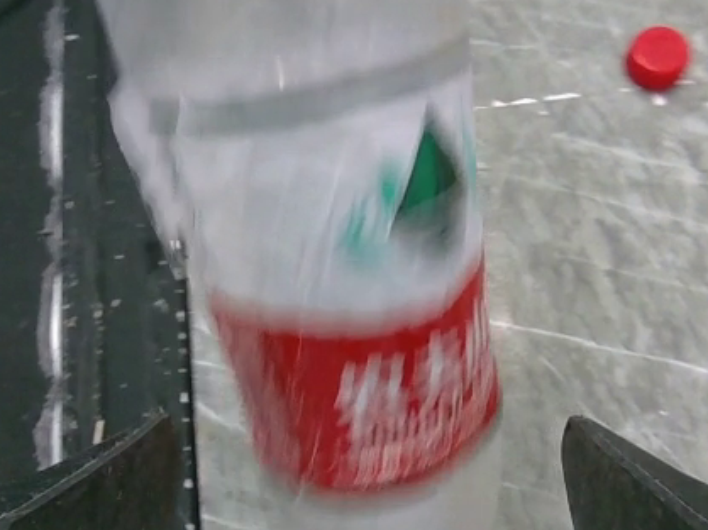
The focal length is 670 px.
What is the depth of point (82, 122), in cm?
35.4
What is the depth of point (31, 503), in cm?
9.5
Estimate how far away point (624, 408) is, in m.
0.313
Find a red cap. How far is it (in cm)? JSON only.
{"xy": [658, 58], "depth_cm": 34.1}
